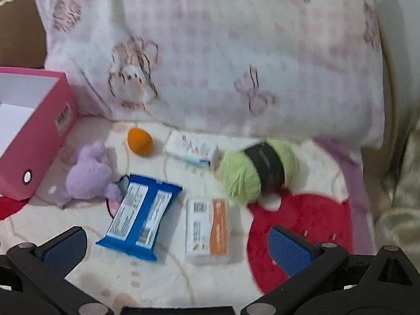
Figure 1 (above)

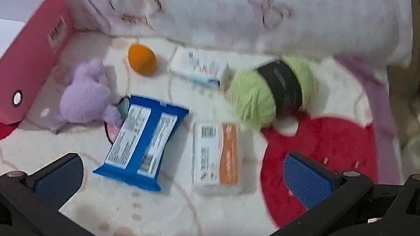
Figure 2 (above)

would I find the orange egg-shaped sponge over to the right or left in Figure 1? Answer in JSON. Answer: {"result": "left"}
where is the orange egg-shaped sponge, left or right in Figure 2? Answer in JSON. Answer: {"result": "left"}
